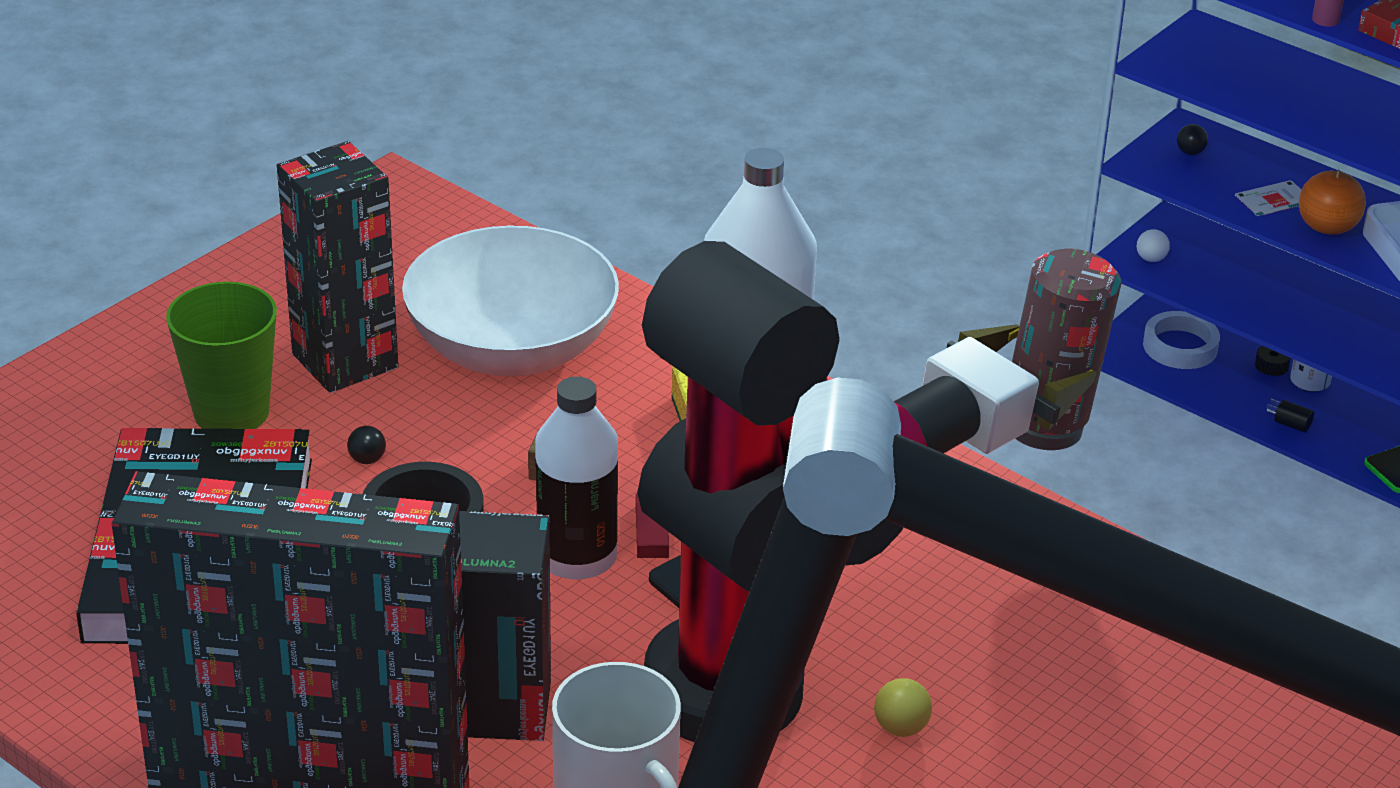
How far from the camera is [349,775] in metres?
1.867

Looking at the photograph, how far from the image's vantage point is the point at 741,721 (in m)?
1.584

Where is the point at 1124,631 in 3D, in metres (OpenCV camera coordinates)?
(0.330, 0.184, 2.099)

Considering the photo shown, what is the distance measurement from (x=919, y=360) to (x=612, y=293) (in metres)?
1.332

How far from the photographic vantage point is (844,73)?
4223mm

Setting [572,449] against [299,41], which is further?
[299,41]

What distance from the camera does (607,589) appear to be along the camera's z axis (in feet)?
6.965

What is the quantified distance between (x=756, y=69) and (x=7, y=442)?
84.87 inches

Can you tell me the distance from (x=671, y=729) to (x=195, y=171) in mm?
2296

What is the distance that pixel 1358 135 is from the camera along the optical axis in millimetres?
3254

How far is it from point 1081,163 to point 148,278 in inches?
54.18

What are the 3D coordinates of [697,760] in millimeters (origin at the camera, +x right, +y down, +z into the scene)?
(-2, 220, 1621)

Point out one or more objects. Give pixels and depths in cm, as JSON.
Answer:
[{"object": "ball", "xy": [903, 707], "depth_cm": 197.4}, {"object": "jar", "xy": [1066, 334], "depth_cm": 207.3}]

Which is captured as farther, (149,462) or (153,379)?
(153,379)

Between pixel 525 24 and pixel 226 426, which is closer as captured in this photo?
pixel 226 426

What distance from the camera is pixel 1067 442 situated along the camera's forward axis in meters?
2.142

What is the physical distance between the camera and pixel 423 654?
1.789m

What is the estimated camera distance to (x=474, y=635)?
6.319 ft
